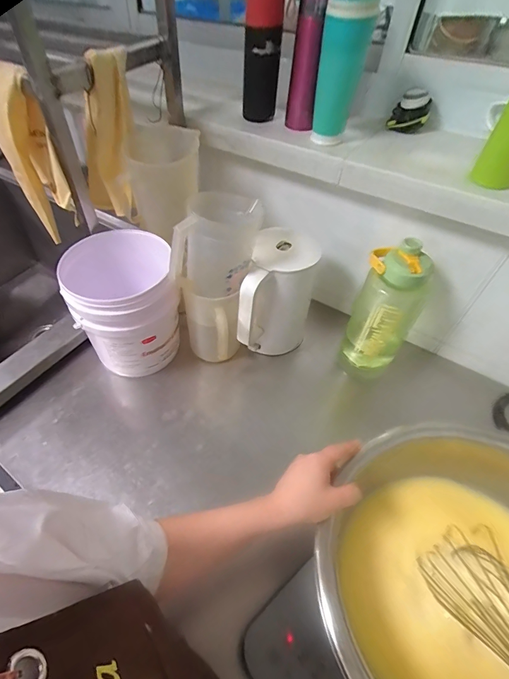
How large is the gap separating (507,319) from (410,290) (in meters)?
0.207

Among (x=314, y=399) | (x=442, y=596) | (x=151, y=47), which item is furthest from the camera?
(x=314, y=399)

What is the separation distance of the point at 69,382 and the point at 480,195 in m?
0.818

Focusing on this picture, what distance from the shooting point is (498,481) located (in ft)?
1.762

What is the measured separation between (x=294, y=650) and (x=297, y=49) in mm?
943

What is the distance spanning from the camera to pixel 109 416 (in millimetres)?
695

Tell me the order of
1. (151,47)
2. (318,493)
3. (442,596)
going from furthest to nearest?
1. (151,47)
2. (442,596)
3. (318,493)

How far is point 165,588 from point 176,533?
0.058 m

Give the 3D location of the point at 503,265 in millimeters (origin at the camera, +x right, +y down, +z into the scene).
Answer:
(419, -120, 688)

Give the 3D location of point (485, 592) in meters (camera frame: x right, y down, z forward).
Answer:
(0.281, 0.316, 0.456)

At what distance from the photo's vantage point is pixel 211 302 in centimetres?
65.8

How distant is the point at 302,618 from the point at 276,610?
3.5 centimetres

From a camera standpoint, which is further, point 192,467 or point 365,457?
point 192,467

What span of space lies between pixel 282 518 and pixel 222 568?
339 millimetres

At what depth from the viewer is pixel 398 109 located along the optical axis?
74.4cm

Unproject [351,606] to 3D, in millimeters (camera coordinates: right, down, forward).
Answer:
(131, 374, 488)

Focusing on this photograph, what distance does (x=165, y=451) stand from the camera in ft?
2.137

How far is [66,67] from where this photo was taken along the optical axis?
23.66 inches

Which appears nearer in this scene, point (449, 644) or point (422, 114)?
point (449, 644)

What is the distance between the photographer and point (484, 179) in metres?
0.630

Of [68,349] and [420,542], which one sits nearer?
[420,542]

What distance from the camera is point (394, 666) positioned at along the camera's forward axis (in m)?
0.447

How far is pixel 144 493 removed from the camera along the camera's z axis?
598 mm
